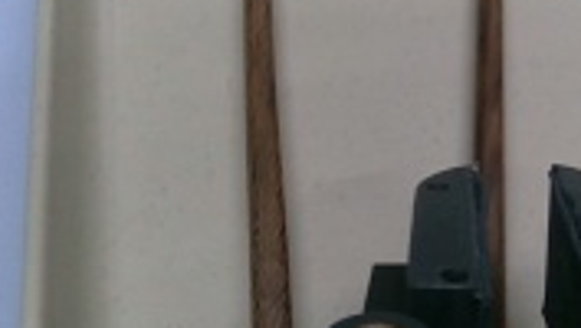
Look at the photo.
how far away is point 388,90 from the camera in this shot
A: 0.08 meters
B: 0.24 meters
C: 0.05 meters
D: 0.14 meters
D
Let me know the depth of point 11,316.
A: 0.31 meters
B: 0.12 meters
C: 0.19 meters
D: 0.48 meters
B
If you stretched a string from point 382,27 straight to point 497,309, how long would it be?
A: 0.12 meters
B: 0.07 meters
C: 0.20 meters
B
What is the distance between the camera and point 471,44?
A: 0.14 meters
B: 0.03 meters
C: 0.07 meters
A
Is it point 382,27 or point 497,309 that's closer to the camera?
A: point 497,309
B: point 382,27
A
How far are point 11,316 and point 388,90 from each other?
A: 0.21 meters
B: 0.07 meters
C: 0.13 meters
B
Camera-to-point 14,257 range?
A: 0.06 meters
B: 0.28 meters
C: 0.13 meters
D: 0.03 meters
C
Please tell me the depth of point 287,119 as seen from the camera.
A: 0.08 meters
B: 0.05 meters
C: 0.14 meters
C
